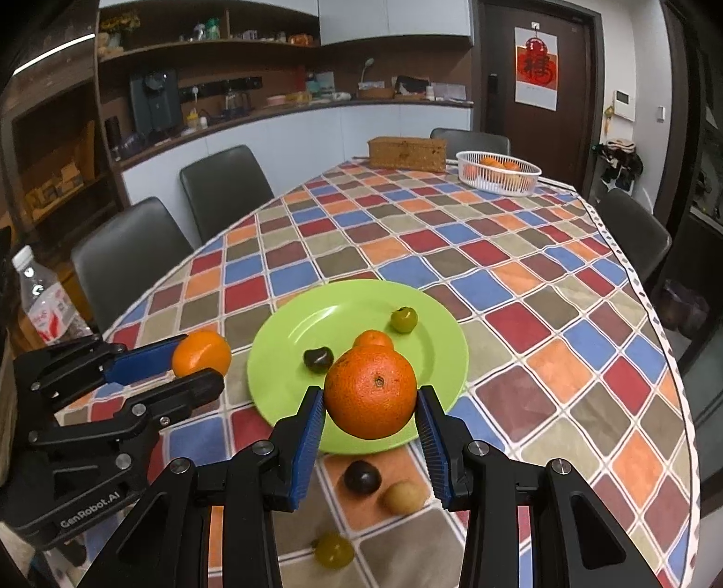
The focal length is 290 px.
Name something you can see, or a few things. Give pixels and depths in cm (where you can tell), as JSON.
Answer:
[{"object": "dark fruit", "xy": [317, 358], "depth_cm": 26.5}, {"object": "tan fruit", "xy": [404, 496], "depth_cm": 16.0}, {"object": "wicker box", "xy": [407, 154], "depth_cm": 85.3}, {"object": "green fruit", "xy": [404, 319], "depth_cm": 29.8}, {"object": "water bottle", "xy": [45, 304]}]

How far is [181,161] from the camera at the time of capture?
863 mm

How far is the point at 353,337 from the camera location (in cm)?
31.0

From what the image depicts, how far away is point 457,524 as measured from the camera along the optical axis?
15.5 cm

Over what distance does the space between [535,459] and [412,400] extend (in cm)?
17.7

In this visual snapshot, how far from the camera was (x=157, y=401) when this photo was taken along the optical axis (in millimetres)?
99

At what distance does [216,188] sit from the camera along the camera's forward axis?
38.01 inches

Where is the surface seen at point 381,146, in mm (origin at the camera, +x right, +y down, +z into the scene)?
(64, -489, 866)

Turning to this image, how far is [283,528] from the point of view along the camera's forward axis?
0.525 feet

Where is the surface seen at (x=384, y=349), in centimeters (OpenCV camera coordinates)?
(1.0, 2.3, 12.0)

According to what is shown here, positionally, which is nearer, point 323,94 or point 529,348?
point 529,348

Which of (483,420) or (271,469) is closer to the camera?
(271,469)

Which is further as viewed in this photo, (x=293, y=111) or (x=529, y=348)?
(x=293, y=111)

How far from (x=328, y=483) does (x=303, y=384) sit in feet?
0.330

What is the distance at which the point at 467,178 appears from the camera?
2.471 ft

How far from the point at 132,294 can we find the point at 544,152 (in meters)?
2.606

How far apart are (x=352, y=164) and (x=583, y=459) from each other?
1.068m

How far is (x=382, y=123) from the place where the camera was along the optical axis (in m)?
1.742
